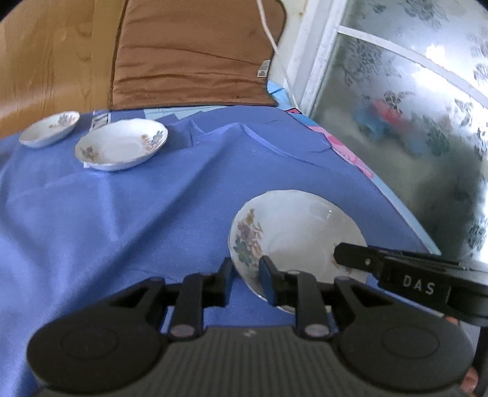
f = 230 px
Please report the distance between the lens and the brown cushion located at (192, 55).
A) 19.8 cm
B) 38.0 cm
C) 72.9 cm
B)
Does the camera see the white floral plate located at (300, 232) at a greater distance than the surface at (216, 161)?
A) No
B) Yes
A)
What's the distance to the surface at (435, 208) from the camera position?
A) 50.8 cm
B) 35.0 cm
B)
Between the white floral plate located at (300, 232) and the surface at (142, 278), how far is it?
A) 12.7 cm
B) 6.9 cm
A)
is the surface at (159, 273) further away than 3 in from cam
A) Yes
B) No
A)
